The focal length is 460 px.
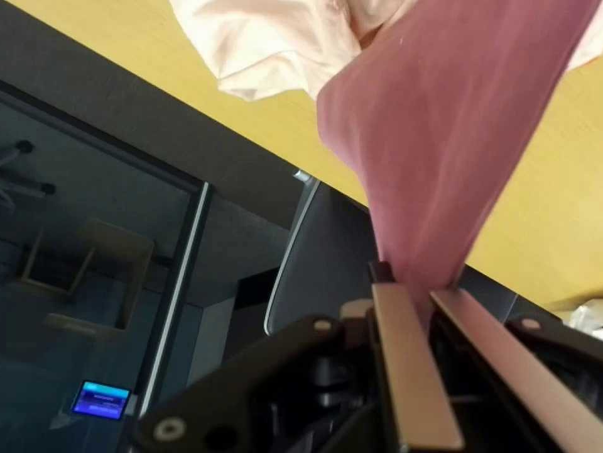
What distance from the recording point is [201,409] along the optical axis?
87 millimetres

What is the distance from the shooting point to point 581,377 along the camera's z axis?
0.111 metres

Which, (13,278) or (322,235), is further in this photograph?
(13,278)

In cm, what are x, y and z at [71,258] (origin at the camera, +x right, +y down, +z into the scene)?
(-179.4, 25.3, 363.3)

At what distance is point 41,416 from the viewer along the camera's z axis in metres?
3.074

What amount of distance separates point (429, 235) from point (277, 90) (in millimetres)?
324

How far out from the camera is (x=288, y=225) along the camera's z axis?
9.051 ft

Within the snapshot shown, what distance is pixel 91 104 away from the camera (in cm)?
200.4

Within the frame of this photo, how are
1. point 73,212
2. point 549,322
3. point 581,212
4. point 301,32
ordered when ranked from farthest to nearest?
point 73,212 > point 581,212 > point 301,32 > point 549,322

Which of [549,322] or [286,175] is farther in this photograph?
[286,175]

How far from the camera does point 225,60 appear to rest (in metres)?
0.401

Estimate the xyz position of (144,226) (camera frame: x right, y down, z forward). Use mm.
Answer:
(-1013, 2, 3005)

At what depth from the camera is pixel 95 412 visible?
73.37 inches

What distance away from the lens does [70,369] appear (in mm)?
3245

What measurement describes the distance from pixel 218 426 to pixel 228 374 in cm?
1.5

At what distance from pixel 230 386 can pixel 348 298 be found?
62.6 cm

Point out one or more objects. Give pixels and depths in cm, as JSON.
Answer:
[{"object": "chair", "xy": [320, 258], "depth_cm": 64.3}]

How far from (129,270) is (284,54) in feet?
11.756
